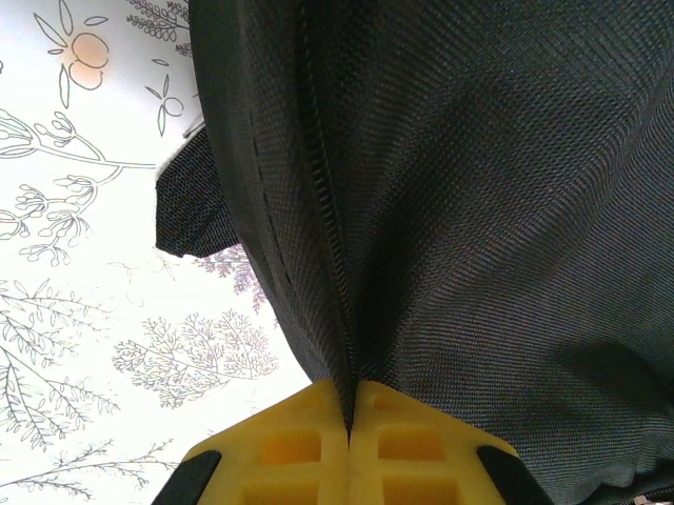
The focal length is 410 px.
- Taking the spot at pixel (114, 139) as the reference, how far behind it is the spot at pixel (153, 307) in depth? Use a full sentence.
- Taking the spot at pixel (114, 139) as the reference, the spot at pixel (153, 307) is farther away by 0.029 metres.
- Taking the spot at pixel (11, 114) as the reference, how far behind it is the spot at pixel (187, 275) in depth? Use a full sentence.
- Taking the spot at pixel (11, 114) as the reference, the spot at pixel (187, 275) is farther away by 0.043 metres.
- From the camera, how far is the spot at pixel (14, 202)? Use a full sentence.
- The estimated depth of the spot at pixel (14, 202) from the camera is 0.142 metres.
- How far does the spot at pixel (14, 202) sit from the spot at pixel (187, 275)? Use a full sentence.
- The vector from the spot at pixel (187, 275) to the spot at pixel (14, 202) has a length of 0.065 metres.
